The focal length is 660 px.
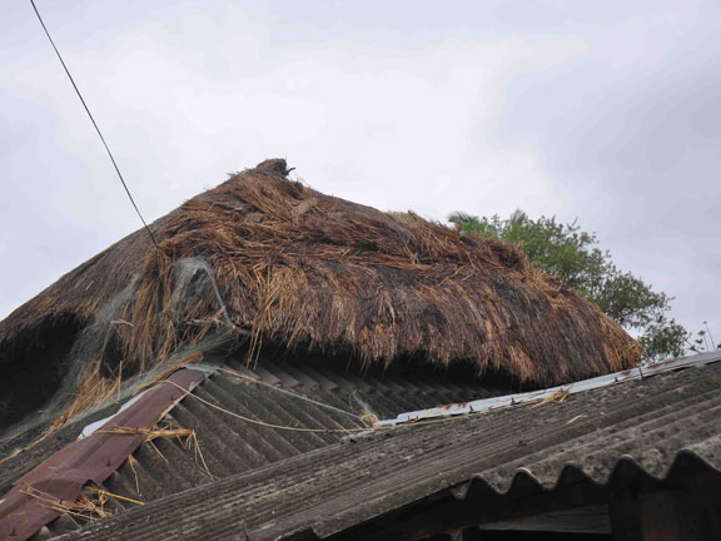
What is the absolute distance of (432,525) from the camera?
2.20m

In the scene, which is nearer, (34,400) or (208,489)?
(208,489)

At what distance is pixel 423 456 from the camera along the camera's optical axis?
2847mm

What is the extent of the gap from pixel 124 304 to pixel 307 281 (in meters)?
1.63

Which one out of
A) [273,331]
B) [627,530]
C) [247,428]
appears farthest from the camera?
[273,331]

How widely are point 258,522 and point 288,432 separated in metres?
2.01

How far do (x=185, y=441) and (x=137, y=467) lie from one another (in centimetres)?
37

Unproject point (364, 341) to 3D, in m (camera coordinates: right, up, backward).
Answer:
(0.04, -0.58, -5.46)

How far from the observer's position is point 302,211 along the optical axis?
22.9 ft

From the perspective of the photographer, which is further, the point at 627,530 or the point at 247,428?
the point at 247,428

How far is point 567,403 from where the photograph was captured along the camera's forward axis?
3231mm

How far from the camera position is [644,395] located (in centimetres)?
272

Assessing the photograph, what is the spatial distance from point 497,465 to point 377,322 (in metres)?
3.62

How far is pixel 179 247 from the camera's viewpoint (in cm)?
562

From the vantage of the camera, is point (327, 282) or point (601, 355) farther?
point (601, 355)

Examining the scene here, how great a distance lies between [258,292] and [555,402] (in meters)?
2.62

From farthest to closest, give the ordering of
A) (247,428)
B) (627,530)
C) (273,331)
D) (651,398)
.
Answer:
(273,331) → (247,428) → (651,398) → (627,530)

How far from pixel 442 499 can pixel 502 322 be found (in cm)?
437

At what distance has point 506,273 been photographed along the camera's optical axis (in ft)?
23.8

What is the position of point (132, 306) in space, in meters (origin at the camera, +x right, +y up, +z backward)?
(-1.97, -0.31, -5.67)

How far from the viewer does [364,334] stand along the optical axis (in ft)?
18.0

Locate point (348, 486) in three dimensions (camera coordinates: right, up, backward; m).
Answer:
(-0.05, -0.87, -2.67)

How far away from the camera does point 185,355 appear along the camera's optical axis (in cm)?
503
